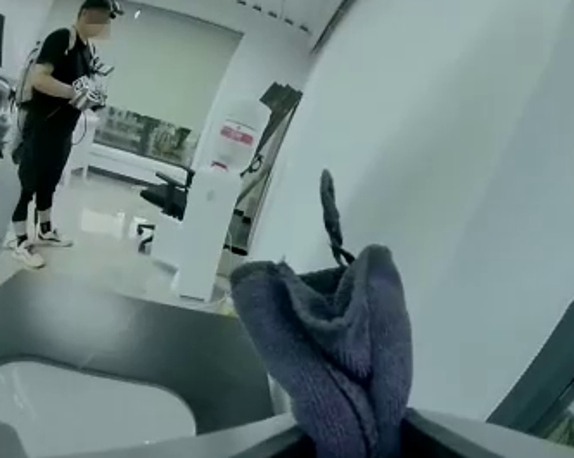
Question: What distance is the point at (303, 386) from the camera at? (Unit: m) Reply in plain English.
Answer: Looking through the camera, the point at (303, 386) is about 0.076 m away.

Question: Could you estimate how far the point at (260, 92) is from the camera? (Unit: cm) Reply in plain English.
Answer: Along the camera's viewing axis, the point at (260, 92) is 375.3 cm out.

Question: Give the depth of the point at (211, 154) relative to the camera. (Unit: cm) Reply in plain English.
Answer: Along the camera's viewing axis, the point at (211, 154) is 163.6 cm out.

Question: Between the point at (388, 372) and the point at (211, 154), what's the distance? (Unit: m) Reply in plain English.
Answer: The direct distance between the point at (388, 372) and the point at (211, 154) works out to 1.707 m.

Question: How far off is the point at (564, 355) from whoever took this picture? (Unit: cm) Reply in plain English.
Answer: Measured from the camera, the point at (564, 355) is 16.8 cm away.

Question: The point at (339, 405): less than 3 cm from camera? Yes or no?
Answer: no

